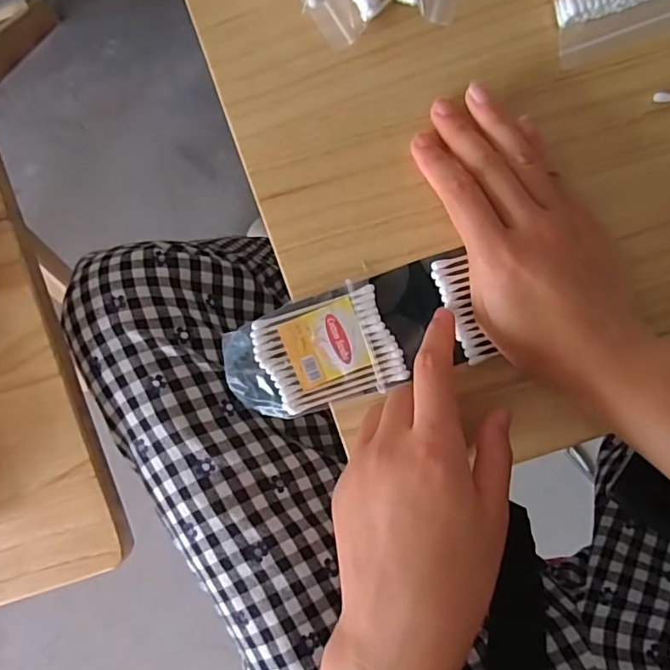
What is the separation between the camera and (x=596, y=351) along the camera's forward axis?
0.247 metres

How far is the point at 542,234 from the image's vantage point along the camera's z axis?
252mm

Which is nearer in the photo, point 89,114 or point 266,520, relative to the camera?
point 266,520

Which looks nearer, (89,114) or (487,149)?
(487,149)

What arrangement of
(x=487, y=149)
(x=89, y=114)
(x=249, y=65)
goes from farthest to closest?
1. (x=89, y=114)
2. (x=249, y=65)
3. (x=487, y=149)

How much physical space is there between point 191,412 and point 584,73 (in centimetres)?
29.0

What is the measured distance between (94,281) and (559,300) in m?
0.271

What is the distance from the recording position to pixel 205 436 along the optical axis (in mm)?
317

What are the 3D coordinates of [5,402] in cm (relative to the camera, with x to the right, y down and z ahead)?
(-19.5, 4.0, 33.3)

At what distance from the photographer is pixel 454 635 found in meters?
0.215

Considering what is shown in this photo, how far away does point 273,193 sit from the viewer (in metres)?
0.301

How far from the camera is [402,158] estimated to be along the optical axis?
0.958 feet

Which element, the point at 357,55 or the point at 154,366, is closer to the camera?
the point at 357,55

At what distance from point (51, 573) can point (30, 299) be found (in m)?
0.165

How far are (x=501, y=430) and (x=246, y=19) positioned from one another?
0.855 ft

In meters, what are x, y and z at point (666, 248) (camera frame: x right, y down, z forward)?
(0.181, -0.047, 0.283)

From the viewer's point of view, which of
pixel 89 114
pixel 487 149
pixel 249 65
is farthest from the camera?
pixel 89 114

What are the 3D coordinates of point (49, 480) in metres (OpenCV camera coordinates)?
(-0.168, 0.086, 0.332)

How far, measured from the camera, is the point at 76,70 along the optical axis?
83.7cm

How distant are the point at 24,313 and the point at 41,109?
0.660m

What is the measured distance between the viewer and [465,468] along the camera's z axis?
23.4cm

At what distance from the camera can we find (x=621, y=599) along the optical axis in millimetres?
318

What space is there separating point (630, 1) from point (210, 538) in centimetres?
36.9
